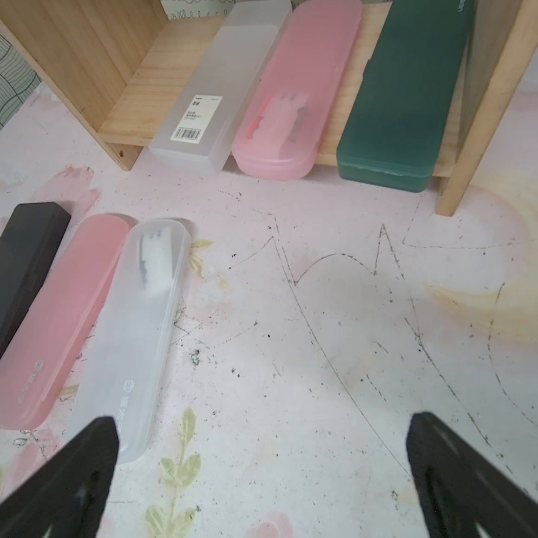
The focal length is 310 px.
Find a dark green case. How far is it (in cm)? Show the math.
Position in the image: (389, 147)
Endpoints: (364, 71), (452, 94)
Size in the image = √((452 − 364)² + (94 − 71)²) = 91 px
Real size ≈ 7.1 cm
Depth = focal length × real size ÷ size in the image = 310 × 7.1 ÷ 91 = 24.2 cm
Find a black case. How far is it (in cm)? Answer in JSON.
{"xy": [23, 254], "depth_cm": 36.8}
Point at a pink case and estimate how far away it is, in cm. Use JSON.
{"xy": [26, 382], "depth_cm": 29.8}
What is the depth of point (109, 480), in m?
0.095
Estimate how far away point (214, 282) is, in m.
0.321
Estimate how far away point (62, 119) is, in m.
0.524
